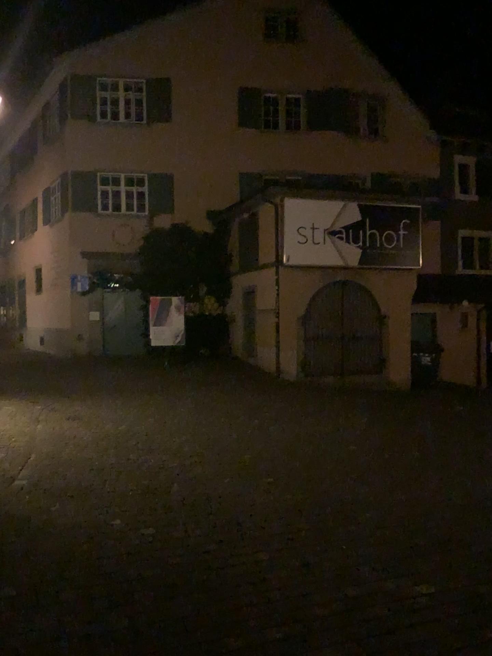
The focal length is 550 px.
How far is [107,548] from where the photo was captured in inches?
132

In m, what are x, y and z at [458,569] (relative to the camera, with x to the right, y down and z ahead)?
(1.30, 1.50, 3.31)

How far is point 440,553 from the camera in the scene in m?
3.51

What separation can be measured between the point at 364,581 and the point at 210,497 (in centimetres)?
159

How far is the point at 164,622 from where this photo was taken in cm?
257

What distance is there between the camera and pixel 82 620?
2564mm

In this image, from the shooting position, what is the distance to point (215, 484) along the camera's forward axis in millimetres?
4684

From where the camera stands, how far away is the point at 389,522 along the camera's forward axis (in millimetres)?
3982

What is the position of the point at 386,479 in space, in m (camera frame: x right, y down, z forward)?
(1.30, 1.45, 4.98)

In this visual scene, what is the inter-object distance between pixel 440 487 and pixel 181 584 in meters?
2.80

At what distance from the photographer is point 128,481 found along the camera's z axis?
4.58m

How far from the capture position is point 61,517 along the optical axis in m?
3.77

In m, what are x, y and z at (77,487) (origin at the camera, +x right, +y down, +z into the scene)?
(-1.35, 1.33, 4.38)

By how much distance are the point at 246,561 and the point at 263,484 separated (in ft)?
4.89

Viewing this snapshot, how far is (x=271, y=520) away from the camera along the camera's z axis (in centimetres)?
394
